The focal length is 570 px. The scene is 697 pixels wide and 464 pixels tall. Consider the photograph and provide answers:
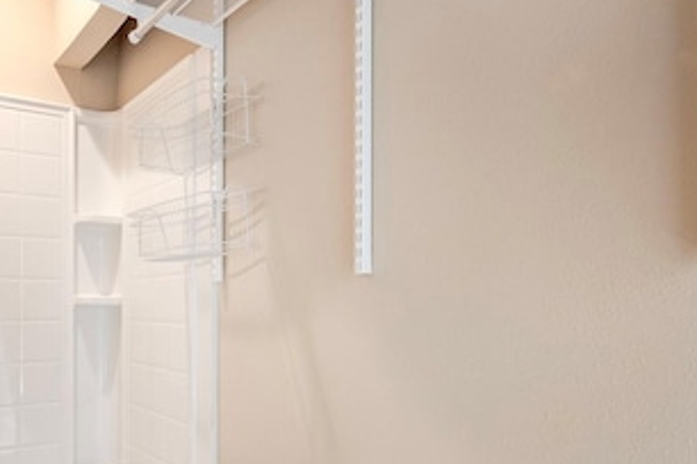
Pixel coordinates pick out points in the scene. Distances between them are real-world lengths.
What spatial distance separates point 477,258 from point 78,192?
187 cm

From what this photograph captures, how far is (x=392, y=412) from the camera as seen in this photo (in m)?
1.28

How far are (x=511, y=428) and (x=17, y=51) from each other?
7.67ft

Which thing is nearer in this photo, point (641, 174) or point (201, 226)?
point (641, 174)

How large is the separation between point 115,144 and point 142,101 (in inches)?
12.7

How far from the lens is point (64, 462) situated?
84.6 inches

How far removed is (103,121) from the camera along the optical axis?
8.13 ft

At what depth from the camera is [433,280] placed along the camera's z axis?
1.24 meters

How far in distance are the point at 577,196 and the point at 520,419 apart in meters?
0.39

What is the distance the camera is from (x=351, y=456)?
53.6 inches

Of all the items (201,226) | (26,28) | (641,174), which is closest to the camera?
(641,174)

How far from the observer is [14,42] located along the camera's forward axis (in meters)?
2.27

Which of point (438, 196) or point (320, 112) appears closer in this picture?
point (438, 196)

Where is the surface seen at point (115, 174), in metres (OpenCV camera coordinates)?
(-1.06, -0.27, 2.48)

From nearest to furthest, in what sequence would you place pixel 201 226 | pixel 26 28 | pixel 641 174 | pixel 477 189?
pixel 641 174, pixel 477 189, pixel 201 226, pixel 26 28

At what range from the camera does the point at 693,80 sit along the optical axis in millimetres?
977

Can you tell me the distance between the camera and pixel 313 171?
1554mm

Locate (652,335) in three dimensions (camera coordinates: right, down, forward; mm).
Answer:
(429, 163, 970)

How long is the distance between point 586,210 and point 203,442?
1.33 meters

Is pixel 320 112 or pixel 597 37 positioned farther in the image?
pixel 320 112

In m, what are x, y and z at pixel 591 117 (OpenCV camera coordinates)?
(0.36, -0.17, 1.07)

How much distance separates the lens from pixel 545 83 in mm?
1130

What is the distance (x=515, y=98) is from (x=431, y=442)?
0.67 metres
